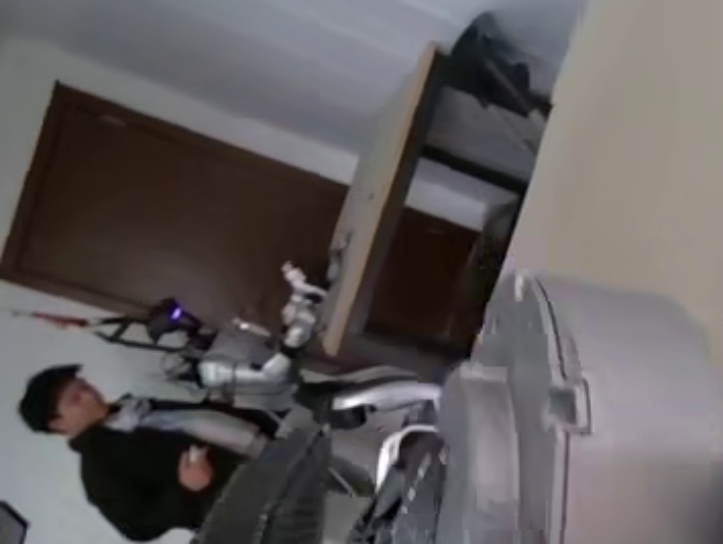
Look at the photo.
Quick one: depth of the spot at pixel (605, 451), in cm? approximately 9.0 cm
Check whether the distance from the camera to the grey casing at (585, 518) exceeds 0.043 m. yes
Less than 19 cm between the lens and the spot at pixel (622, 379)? yes
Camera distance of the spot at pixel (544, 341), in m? approximately 0.100 m
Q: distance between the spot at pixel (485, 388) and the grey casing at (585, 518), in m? approximately 0.033 m
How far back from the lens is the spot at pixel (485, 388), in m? approximately 0.117 m
